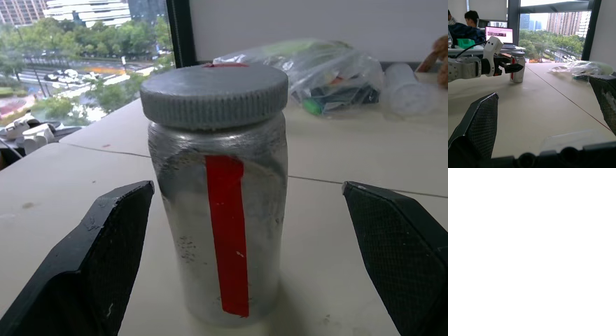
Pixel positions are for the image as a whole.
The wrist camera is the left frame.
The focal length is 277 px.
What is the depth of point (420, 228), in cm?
6.5
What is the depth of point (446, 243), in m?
0.062
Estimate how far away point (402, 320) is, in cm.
6.6
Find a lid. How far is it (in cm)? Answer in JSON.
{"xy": [213, 94], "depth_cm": 7.4}
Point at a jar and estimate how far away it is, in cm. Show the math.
Pixel: (217, 217)
Edge pixels: (162, 195), (285, 195)
Apparent size = 285 - 162 = 123 px
Real size ≈ 4.4 cm
Distance from the camera = focal length · real size / apparent size = 277 · 4.4 / 123 = 9.9 cm
